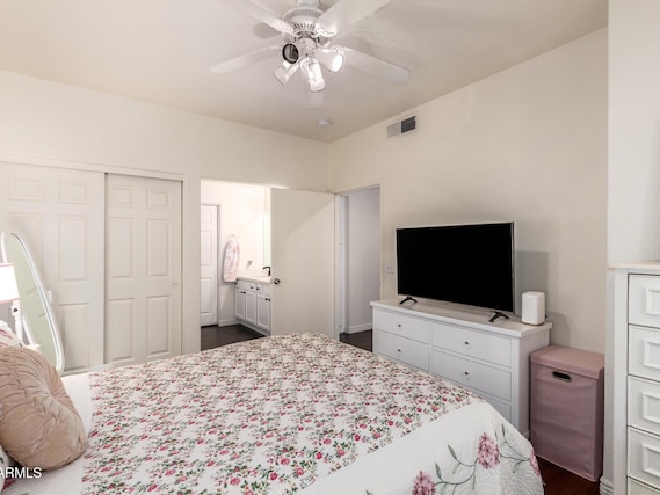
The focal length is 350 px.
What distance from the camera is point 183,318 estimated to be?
3622 millimetres

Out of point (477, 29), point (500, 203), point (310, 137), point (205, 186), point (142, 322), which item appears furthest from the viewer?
point (205, 186)

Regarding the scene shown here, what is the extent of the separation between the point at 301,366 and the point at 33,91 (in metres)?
3.13

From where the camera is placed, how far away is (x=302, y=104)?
336 centimetres

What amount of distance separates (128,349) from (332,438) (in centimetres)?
295

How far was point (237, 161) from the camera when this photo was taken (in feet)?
12.9

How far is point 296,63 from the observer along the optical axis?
193 centimetres

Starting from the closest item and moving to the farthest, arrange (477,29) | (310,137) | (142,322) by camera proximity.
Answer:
(477,29), (142,322), (310,137)

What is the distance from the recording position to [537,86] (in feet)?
8.40

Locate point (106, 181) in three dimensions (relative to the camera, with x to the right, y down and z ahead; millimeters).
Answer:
(-2072, -613, 3273)

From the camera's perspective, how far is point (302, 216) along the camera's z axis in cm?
432

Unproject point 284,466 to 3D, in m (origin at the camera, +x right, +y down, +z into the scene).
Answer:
(-0.14, 0.66, 1.07)

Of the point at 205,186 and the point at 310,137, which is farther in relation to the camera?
the point at 205,186

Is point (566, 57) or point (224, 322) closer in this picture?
point (566, 57)

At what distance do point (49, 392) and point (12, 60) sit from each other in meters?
2.80

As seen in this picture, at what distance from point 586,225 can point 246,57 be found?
2359 millimetres

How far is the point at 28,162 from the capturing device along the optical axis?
114 inches

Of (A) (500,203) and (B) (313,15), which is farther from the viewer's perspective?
(A) (500,203)

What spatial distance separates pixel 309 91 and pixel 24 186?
100 inches

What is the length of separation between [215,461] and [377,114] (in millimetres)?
3372

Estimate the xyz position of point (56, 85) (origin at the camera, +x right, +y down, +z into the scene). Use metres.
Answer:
(-2.30, -1.36, 2.97)

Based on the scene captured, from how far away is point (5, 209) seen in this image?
285cm

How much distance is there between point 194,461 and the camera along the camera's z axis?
1.09 meters
